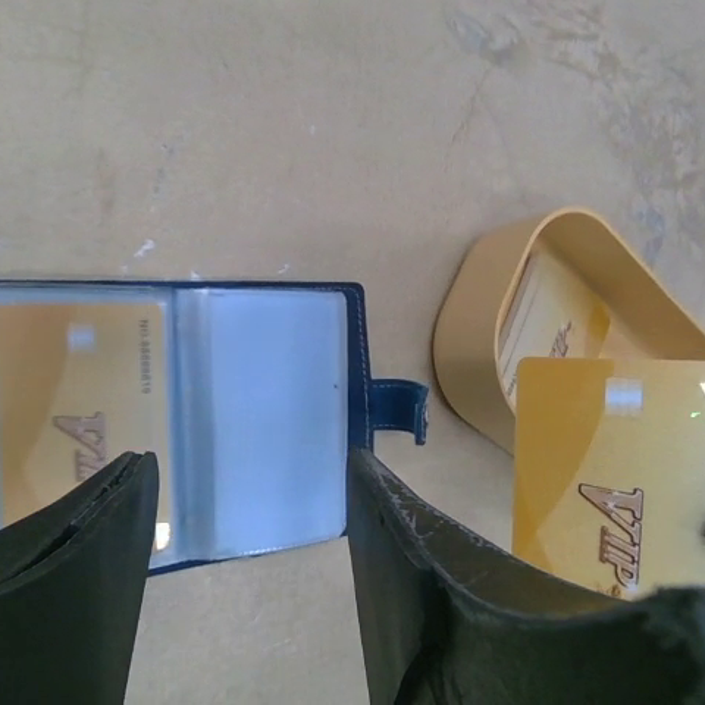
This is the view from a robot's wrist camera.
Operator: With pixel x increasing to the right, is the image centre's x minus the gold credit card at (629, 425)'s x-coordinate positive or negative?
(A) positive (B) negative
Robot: B
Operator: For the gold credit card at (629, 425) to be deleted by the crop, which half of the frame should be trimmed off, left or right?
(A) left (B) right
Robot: B
